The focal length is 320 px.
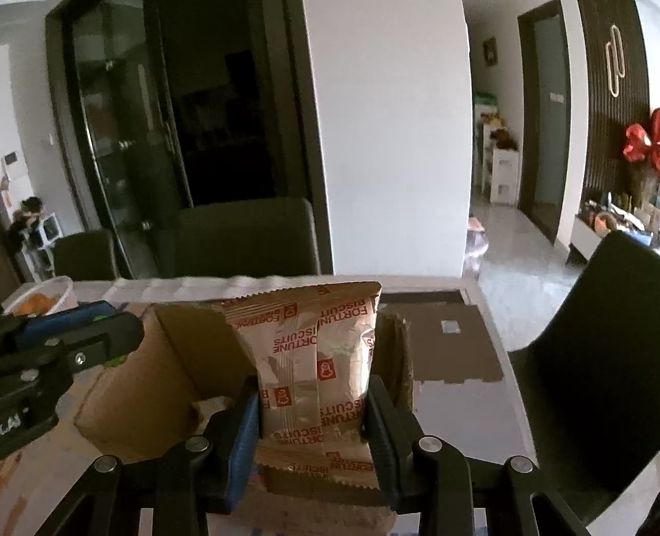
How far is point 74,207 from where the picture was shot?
4.979ft

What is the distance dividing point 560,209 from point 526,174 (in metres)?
0.715

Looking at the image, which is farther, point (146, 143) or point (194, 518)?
point (146, 143)

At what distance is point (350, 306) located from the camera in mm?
114

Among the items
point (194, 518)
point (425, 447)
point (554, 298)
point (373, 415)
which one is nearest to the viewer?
point (194, 518)

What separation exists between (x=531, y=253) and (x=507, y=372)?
225.0 centimetres

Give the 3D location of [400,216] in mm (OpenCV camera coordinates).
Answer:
(297, -221, 1303)

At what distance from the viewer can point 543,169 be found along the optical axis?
2.549 m

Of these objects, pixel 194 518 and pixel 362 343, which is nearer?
pixel 194 518

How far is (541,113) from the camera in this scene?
2.381 metres

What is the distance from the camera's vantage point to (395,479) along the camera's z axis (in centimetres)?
6.5

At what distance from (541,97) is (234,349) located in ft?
11.527

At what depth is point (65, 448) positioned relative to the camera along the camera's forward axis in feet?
0.865

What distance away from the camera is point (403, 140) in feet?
3.755

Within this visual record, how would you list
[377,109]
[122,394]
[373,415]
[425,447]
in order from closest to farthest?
[425,447]
[373,415]
[122,394]
[377,109]

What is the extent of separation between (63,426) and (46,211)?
2093mm

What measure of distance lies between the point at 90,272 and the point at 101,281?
4.09 inches

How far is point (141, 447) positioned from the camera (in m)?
0.221

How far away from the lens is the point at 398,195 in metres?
1.258

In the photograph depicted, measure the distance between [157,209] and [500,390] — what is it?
5.935ft

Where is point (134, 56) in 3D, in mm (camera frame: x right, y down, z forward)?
(-977, -1138, 1139)

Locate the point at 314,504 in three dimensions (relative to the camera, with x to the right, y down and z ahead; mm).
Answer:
(-6, 111, 119)

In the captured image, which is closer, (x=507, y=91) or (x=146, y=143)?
(x=146, y=143)
